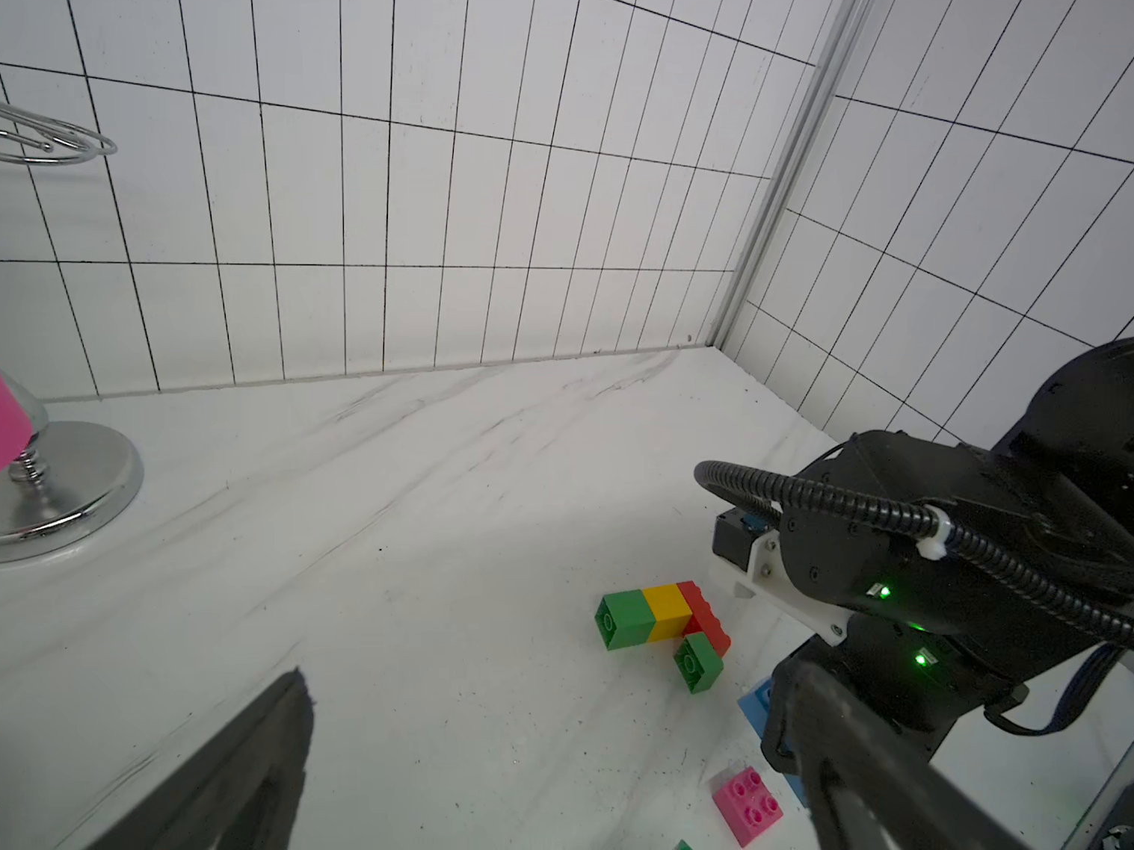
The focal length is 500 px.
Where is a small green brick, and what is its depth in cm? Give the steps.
Pixel: (621, 618)
Edges: (597, 624), (652, 614)
Apparent span = √((652 − 597)² + (624 − 614)²) = 56 px
Real span ≈ 4.8 cm
Depth = focal length × real span / apparent span = 500 × 4.8 / 56 = 42.9 cm
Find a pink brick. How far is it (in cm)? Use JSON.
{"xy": [751, 810], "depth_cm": 7.4}
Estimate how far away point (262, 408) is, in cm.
57.2
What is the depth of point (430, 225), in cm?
61.6
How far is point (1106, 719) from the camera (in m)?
0.48
